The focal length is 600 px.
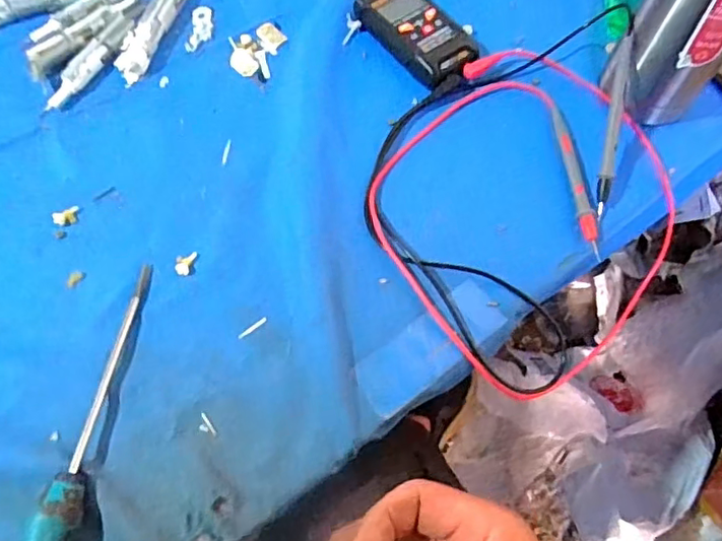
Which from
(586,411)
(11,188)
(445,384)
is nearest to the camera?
(445,384)

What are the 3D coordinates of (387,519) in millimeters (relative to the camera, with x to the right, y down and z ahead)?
(12, 115, 280)

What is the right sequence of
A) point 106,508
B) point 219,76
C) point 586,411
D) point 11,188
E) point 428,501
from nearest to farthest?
point 428,501, point 106,508, point 11,188, point 219,76, point 586,411

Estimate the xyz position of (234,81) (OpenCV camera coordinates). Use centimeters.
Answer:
(-10.8, -16.2, 51.3)

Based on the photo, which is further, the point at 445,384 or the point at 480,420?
the point at 480,420

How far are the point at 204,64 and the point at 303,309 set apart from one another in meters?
0.244

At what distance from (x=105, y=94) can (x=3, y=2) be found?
134 mm

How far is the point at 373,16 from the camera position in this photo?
0.524m

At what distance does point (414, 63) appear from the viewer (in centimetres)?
50.4

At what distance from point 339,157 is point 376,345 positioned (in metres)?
0.159

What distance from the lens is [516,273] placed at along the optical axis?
446 mm

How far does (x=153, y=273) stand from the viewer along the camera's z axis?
17.17 inches

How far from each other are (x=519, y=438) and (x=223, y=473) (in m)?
0.650

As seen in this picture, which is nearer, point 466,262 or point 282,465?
point 282,465

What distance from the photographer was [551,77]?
0.516 metres

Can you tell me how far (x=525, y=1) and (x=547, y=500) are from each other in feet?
2.440

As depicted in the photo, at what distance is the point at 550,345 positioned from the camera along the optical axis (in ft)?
3.514

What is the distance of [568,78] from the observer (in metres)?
0.512

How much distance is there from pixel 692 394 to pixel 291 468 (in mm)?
709

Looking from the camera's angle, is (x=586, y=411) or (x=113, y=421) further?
(x=586, y=411)

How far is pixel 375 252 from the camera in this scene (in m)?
0.443

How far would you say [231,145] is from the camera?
1.597ft

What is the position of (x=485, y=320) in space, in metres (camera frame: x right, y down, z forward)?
(0.089, 0.035, 0.426)
